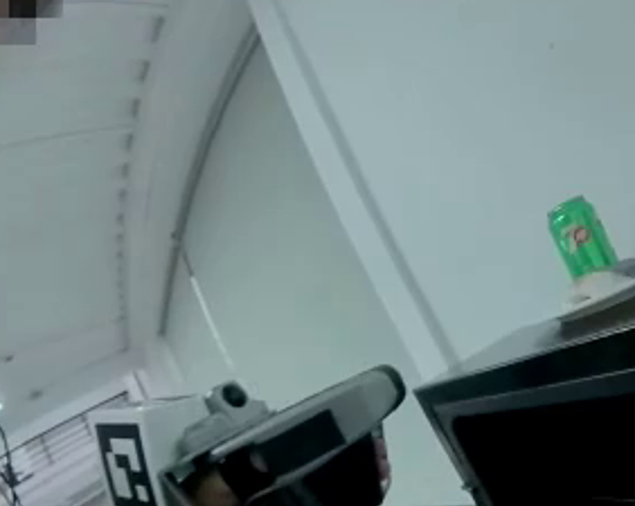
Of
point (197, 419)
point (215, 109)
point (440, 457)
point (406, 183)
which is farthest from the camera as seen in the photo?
point (215, 109)

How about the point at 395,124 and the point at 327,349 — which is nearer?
the point at 395,124

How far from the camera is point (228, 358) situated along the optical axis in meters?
2.269

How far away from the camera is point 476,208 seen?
0.601 metres

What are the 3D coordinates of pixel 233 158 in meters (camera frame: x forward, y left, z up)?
(1.744, 0.393, 0.429)

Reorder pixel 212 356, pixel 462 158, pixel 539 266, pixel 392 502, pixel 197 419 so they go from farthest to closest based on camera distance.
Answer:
pixel 212 356, pixel 392 502, pixel 462 158, pixel 539 266, pixel 197 419

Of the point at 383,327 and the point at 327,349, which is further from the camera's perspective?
the point at 327,349

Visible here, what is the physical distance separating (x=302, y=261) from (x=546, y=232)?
0.944 meters

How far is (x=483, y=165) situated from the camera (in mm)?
584

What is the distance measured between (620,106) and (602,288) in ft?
1.349

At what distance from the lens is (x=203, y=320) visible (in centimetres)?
251.4

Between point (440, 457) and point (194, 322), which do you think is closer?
point (440, 457)

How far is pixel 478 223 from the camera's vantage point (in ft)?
1.965

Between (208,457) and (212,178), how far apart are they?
1932 millimetres

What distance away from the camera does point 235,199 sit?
1760 millimetres

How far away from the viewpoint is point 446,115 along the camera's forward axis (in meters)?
0.641

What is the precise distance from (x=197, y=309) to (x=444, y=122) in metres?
2.307

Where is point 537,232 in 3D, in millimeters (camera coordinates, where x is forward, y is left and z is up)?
(503, -352, 54)

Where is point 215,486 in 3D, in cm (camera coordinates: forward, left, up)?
(16.4, 6.4, -11.3)

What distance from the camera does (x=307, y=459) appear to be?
149mm

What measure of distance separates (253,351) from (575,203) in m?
1.789

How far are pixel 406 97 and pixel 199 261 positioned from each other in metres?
1.881

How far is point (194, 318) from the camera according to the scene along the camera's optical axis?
105.75 inches
